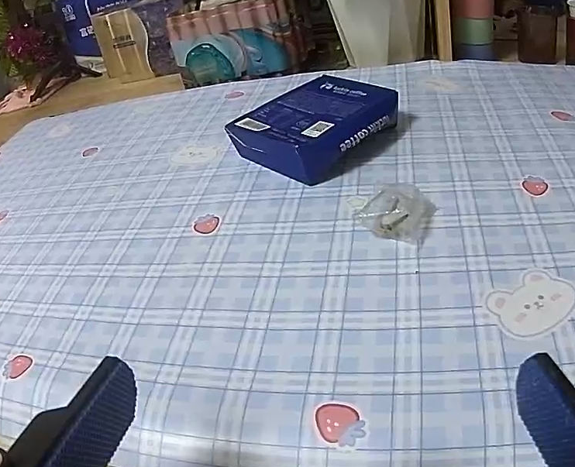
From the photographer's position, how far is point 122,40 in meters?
0.917

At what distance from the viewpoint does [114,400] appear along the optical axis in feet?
0.335

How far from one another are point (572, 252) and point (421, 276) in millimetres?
120

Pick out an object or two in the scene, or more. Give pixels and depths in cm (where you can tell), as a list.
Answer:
- white vase [381, 13]: 64.5 cm
- blue box [315, 128]: 45.7 cm
- plaid tablecloth [404, 322]: 30.3 cm
- small clear crumpled wrapper [393, 211]

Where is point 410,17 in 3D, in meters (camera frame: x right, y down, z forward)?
(0.182, -0.330, 0.658)

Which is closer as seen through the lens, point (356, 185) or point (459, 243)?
point (459, 243)

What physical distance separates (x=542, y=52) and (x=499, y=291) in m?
0.550

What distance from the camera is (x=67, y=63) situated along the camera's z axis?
1101mm

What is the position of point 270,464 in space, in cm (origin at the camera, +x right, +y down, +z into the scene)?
(-1.1, 13.1, 25.0)

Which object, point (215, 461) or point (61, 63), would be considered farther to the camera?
point (61, 63)

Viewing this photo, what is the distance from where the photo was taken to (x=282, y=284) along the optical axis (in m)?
0.353

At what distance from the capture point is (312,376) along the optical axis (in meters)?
0.285

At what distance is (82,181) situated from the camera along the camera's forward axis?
0.562m

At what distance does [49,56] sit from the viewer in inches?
41.96

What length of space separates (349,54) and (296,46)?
0.289ft

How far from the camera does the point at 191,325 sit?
338 mm

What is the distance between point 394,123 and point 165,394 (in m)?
0.357

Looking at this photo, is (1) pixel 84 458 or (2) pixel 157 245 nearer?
(1) pixel 84 458
